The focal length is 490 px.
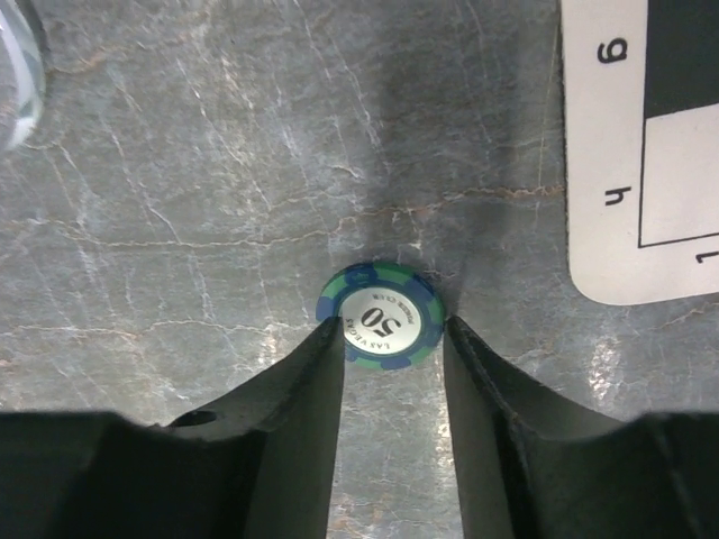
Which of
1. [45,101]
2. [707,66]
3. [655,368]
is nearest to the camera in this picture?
[707,66]

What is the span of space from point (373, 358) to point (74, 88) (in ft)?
0.360

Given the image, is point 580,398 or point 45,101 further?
point 580,398

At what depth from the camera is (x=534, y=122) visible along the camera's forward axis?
0.387ft

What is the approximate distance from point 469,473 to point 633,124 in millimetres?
92

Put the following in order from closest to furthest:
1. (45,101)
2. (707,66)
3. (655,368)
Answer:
(707,66)
(45,101)
(655,368)

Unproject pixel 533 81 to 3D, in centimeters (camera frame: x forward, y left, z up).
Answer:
(11.3, -4.2, 4.5)

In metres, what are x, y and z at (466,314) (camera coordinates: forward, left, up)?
(0.151, -0.034, -0.014)

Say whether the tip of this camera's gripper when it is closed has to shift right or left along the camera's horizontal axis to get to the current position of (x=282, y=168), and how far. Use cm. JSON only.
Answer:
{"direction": "left", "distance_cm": 3.1}

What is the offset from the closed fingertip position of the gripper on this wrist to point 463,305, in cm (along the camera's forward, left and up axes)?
(0.1, -2.2, 0.6)

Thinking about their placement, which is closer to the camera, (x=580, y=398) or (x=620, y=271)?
(x=620, y=271)

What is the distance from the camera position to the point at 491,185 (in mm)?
128

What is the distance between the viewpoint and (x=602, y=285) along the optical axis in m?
0.139

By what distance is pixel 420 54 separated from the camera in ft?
0.369

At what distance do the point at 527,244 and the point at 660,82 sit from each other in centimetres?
5.1

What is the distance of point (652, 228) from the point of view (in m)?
0.129

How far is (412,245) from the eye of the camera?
140 mm

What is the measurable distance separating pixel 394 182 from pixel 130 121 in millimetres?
69

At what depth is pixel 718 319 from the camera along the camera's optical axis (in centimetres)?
14.4

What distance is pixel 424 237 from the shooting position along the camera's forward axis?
0.138 meters

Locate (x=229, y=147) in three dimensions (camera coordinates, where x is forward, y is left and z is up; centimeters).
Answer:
(12.9, 3.3, 3.2)

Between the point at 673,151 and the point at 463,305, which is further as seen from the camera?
the point at 463,305

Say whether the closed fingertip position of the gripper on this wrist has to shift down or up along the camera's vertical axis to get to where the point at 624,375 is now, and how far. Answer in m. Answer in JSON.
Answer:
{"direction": "down", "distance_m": 0.019}

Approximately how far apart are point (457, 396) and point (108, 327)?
120mm

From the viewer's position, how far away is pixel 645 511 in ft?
0.109

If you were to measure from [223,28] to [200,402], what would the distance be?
128 mm

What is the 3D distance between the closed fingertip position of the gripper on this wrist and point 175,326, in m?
0.072
